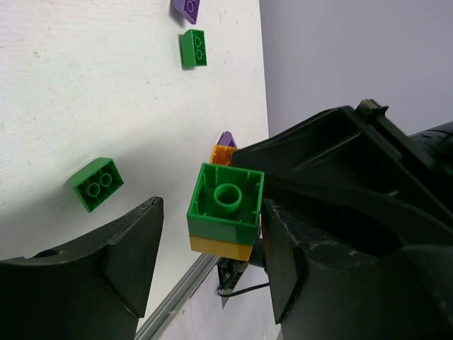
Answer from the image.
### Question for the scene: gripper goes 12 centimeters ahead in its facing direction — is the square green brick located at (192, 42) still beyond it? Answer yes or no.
Yes.

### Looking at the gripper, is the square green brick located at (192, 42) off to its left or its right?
Left.

